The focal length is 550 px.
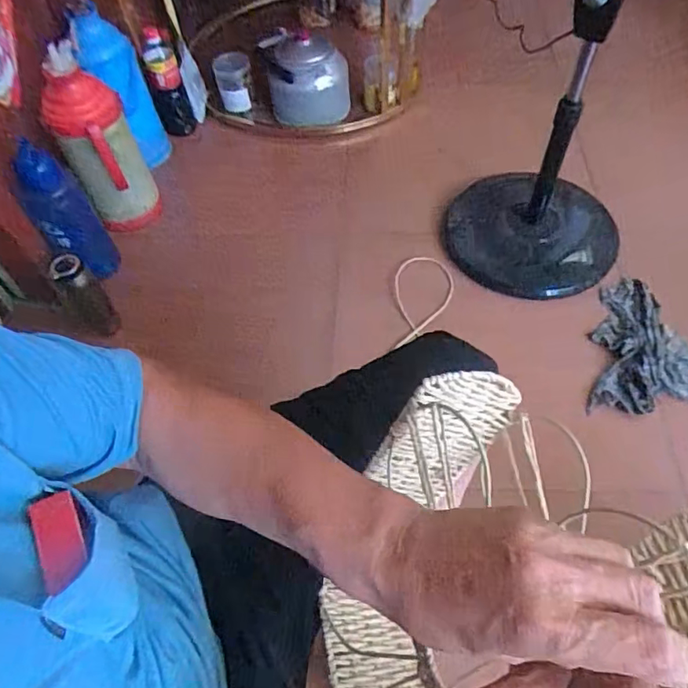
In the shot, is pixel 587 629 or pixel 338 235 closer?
pixel 587 629

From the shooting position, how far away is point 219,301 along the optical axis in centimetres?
131.9

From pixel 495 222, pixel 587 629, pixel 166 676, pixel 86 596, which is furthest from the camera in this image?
pixel 495 222

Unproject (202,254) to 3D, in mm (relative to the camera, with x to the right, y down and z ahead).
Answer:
(-333, -211, 1283)

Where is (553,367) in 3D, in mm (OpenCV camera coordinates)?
(407, 45, 1063)

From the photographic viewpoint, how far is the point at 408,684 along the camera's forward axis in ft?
1.674

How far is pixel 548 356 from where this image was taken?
1068 millimetres

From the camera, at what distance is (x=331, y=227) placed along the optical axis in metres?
1.298

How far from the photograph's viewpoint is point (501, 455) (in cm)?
51.0

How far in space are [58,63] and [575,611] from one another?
1.150m

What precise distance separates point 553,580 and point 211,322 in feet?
3.844

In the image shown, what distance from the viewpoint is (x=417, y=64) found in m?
1.302

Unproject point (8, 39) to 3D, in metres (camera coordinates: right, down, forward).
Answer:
(-0.614, -0.557, 1.000)

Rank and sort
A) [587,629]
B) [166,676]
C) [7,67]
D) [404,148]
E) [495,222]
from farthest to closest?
[404,148], [495,222], [7,67], [166,676], [587,629]

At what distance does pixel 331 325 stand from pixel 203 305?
1.067ft

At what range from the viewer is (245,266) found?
1288 millimetres

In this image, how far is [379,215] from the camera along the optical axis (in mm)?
1316

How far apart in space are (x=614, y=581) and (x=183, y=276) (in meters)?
1.195

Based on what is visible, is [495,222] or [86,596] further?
[495,222]

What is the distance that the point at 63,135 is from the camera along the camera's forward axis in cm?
103.0

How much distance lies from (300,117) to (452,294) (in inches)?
23.35

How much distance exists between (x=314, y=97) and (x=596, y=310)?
0.782 meters

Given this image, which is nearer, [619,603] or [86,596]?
[619,603]
